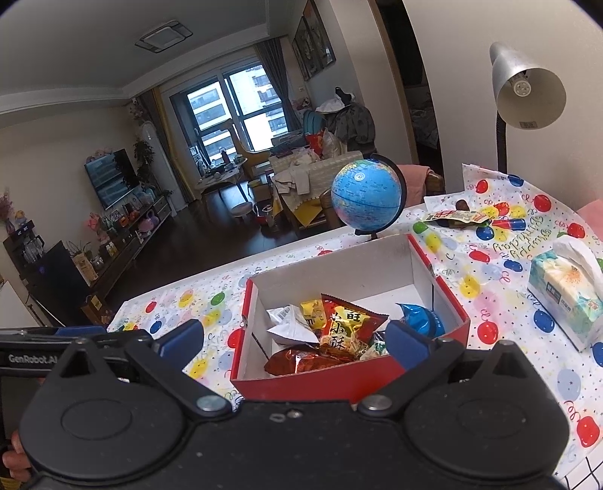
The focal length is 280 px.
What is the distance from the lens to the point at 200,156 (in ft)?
15.54

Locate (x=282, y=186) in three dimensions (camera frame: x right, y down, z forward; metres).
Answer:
(-0.101, -0.532, 2.059)

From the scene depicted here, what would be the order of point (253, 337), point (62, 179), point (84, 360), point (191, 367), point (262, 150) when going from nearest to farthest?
point (84, 360) < point (253, 337) < point (191, 367) < point (62, 179) < point (262, 150)

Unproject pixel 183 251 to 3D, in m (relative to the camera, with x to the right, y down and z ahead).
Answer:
(-1.287, -0.059, 3.027)

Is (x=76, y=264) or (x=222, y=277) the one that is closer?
(x=222, y=277)

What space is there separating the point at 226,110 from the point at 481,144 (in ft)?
15.41

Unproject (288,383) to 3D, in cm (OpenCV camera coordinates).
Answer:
(-0.9, 14.1, 29.4)

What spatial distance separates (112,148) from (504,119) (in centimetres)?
468.4

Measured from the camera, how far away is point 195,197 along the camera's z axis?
4829 mm

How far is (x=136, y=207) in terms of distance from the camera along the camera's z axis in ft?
12.21

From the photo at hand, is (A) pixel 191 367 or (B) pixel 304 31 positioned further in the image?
(B) pixel 304 31

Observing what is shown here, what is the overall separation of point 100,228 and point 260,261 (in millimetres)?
3181

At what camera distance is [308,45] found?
2.58 metres

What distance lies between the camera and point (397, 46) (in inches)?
139.77

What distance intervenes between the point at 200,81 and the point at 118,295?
381.2 cm

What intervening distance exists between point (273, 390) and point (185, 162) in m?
5.15

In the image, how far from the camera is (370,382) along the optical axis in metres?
0.30

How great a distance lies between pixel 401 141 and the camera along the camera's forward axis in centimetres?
206.0

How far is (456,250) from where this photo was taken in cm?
50.3

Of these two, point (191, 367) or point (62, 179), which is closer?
point (191, 367)

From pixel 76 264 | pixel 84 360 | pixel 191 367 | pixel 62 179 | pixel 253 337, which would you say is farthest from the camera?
pixel 62 179

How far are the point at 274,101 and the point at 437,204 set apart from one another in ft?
15.26

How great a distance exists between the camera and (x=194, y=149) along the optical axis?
4.67 m
